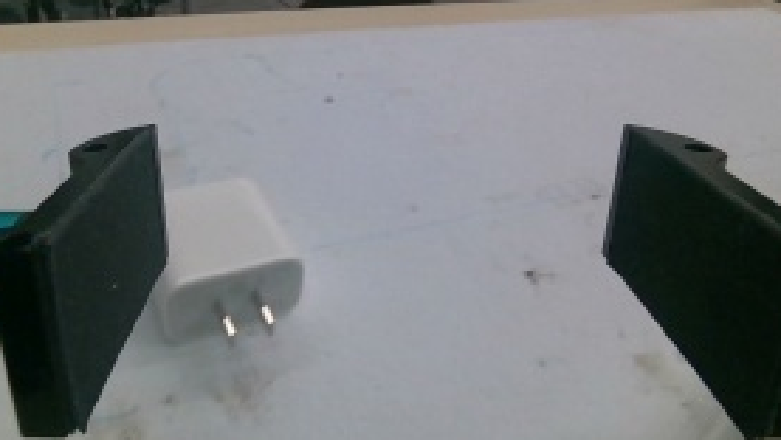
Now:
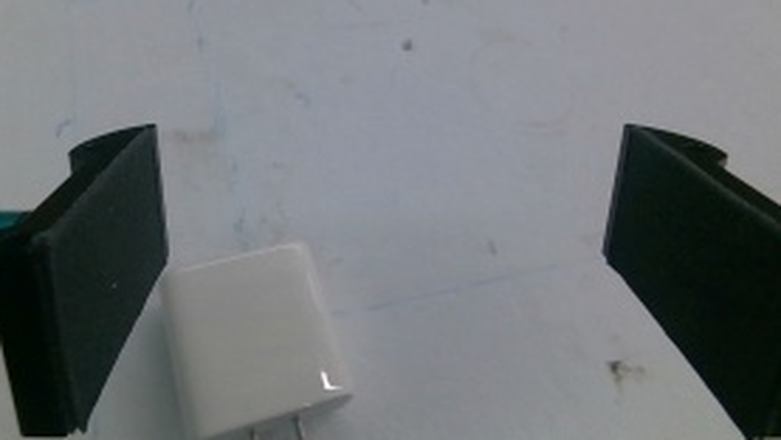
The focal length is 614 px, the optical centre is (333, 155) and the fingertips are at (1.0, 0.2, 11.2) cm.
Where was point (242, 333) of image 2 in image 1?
[206, 228]
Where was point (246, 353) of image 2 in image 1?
[210, 239]
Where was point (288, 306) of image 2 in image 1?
[243, 212]
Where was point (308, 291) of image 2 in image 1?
[259, 205]
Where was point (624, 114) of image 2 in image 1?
[508, 128]
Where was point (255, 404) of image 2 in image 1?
[219, 266]
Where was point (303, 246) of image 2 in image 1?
[252, 183]
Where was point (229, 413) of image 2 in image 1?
[198, 272]
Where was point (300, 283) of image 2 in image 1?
[250, 202]
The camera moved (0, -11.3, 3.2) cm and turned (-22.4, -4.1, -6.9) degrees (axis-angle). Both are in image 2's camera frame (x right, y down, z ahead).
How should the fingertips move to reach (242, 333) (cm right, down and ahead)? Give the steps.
In image 1: (206, 228)
Lens distortion: small
Corrected for the turn = (206, 228) rotated by (22.4, 4.1, 6.9) degrees = (255, -29)
Parallax in y = -29 - 333 = -362 px
Pixels from centre = -29 - 155 = -184 px
Depth = (focal length · move down - pixels from centre · move ahead) / parallax = (614 · (-11.3) - (-184) · 3.2) / (-362) = (-6938.2 - (-588.8)) / (-362) = -6349.4 / (-362) = 17.5 cm
Right of the camera = (x - centre x) · depth / focal length = (242 - 333) · 17.5 / 614 = -2.6 cm
Down from the camera = (y - centre y) · depth / focal length = (333 - 155) · 17.5 / 614 = 5.1 cm
Offset = (right, down, depth) - fingertips = (-2.6, 5.1, 17.5) - (1.0, 0.2, 11.2) = (-3.6, 4.9, 6.3) cm
Would closing now pinch that exact spot? no
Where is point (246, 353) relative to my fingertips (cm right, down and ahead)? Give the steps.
In image 1: (210, 239)
Lens distortion: small
Corrected for the turn = (210, 239) rotated by (22.4, 4.1, 6.9) degrees = (258, -17)
Parallax in y = -17 - 353 = -370 px
Pixels from centre = -17 - 155 = -172 px
Depth = (focal length · move down - pixels from centre · move ahead) / parallax = (614 · (-11.3) - (-172) · 3.2) / (-370) = (-6938.2 - (-550.4)) / (-370) = -6387.8 / (-370) = 17.3 cm
Right of the camera = (x - centre x) · depth / focal length = (246 - 333) · 17.3 / 614 = -2.5 cm
Down from the camera = (y - centre y) · depth / focal length = (353 - 155) · 17.3 / 614 = 5.6 cm
Offset = (right, down, depth) - fingertips = (-2.5, 5.6, 17.3) - (1.0, 0.2, 11.2) = (-3.5, 5.4, 6.1) cm
Would closing now pinch that exact spot? no
